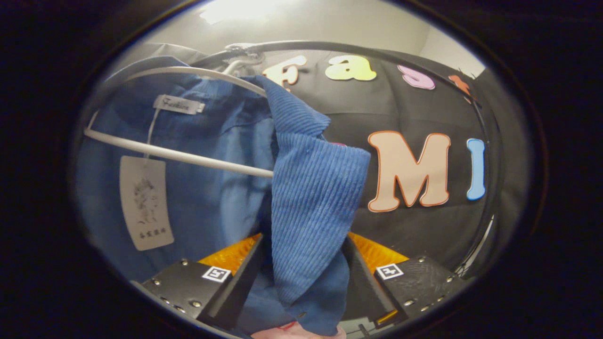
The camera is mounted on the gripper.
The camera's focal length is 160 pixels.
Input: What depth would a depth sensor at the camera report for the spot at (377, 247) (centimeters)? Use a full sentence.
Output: The camera is separated from the spot at (377, 247) by 9.5 centimetres.
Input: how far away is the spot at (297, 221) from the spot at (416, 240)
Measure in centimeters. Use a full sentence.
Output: The spot at (297, 221) lies at a distance from the spot at (416, 240) of about 57.8 centimetres.
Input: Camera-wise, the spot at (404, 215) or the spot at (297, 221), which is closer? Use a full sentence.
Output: For the spot at (404, 215) versus the spot at (297, 221), closer to the camera is the spot at (297, 221).
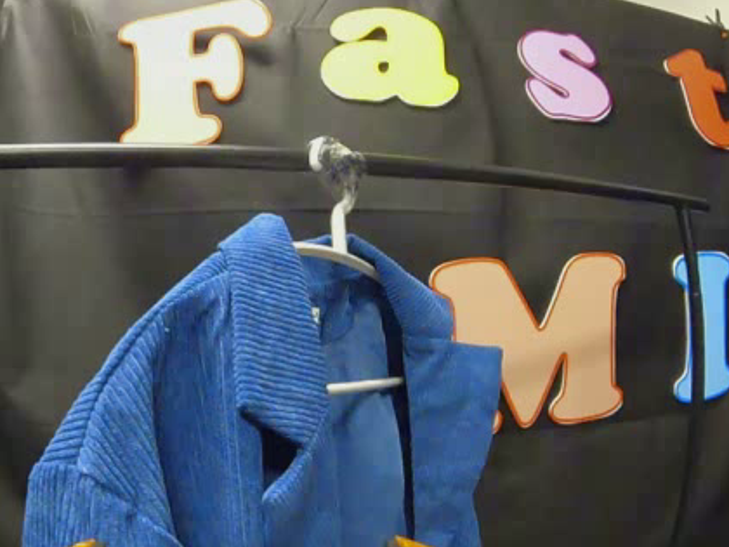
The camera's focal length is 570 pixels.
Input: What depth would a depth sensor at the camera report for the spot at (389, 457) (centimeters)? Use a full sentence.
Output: The camera is separated from the spot at (389, 457) by 37.0 centimetres.
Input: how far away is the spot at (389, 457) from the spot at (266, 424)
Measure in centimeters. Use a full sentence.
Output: The spot at (389, 457) lies at a distance from the spot at (266, 424) of about 18.1 centimetres.
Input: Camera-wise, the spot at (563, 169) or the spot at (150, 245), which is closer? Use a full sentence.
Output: For the spot at (563, 169) versus the spot at (150, 245), closer to the camera is the spot at (150, 245).
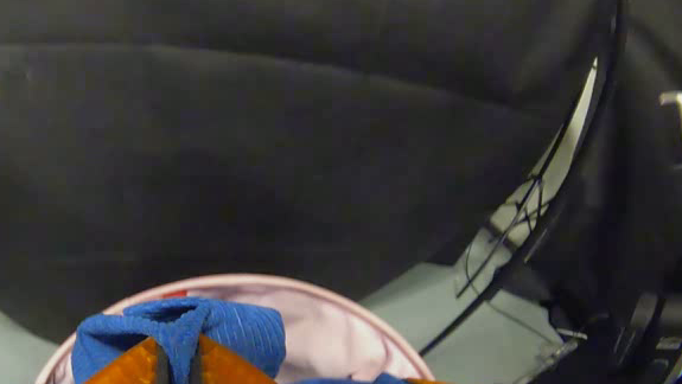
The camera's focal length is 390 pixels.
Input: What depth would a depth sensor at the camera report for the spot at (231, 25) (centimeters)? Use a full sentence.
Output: The camera is separated from the spot at (231, 25) by 42.2 centimetres.
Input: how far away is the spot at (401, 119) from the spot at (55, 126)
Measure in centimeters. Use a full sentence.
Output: The spot at (401, 119) lies at a distance from the spot at (55, 126) of about 52.1 centimetres.
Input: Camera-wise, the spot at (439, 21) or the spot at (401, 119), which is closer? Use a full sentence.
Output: For the spot at (439, 21) versus the spot at (401, 119), closer to the camera is the spot at (439, 21).
